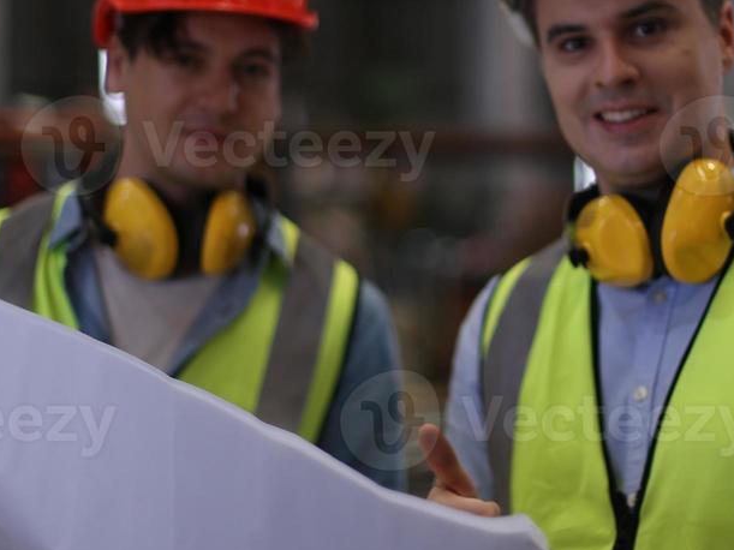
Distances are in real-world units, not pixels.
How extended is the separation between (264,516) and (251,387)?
80cm

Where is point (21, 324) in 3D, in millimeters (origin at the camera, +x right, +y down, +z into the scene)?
(-299, 42, 1361)

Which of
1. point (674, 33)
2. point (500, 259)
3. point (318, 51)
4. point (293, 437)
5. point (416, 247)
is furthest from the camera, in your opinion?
point (318, 51)

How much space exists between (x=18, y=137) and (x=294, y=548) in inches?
188

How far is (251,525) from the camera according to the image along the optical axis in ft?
3.82

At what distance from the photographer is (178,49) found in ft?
6.44

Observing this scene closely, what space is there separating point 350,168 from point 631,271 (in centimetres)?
1101

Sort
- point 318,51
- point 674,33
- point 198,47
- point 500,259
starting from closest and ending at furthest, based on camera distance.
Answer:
point 674,33
point 198,47
point 500,259
point 318,51

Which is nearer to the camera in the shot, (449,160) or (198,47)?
(198,47)

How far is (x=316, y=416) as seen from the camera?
1.98 metres

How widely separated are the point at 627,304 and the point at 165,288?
2.01ft

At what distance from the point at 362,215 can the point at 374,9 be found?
17.0 feet

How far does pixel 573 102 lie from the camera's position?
5.49 feet

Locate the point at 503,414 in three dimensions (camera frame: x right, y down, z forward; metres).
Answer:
(0.16, 0.17, 1.82)

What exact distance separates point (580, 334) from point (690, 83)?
0.32 meters

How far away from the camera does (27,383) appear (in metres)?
1.35

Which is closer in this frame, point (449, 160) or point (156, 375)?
point (156, 375)

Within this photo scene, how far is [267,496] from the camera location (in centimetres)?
115

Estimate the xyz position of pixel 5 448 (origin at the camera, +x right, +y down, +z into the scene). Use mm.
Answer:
(-307, 147, 1343)

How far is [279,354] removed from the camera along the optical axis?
198 cm

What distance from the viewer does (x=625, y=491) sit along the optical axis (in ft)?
5.42

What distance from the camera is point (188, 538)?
46.9 inches

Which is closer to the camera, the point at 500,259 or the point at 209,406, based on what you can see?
the point at 209,406
